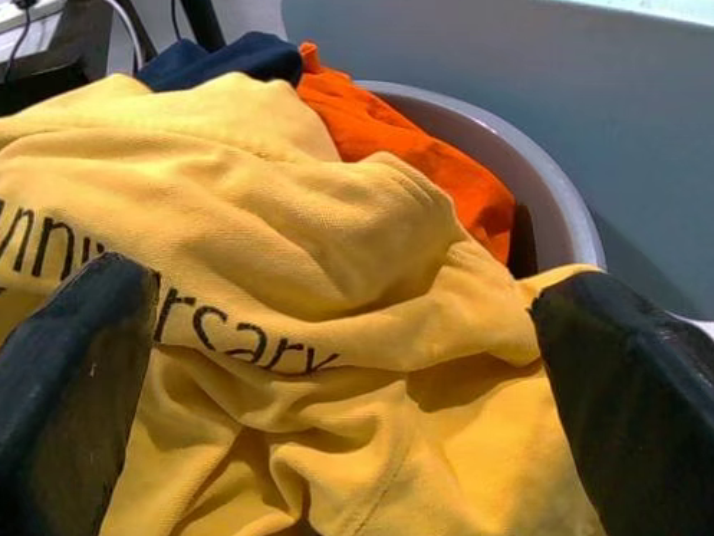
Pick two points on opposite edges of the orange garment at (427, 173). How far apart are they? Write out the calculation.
Physical size ≈ 15.2 cm
Edges: (300, 81), (509, 233)
Size in the image = sqrt((509 - 300)^2 + (233 - 81)^2) = 258 px
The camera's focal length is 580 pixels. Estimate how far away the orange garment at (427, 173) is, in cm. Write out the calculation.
Depth = focal length * physical size / size in the image = 580 * 15.2 / 258 = 34.2 cm
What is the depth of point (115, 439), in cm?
8.4
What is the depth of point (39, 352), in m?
0.069
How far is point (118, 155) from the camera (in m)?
0.236
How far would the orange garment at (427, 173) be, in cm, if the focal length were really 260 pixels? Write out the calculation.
Depth = focal length * physical size / size in the image = 260 * 15.2 / 258 = 15.3 cm
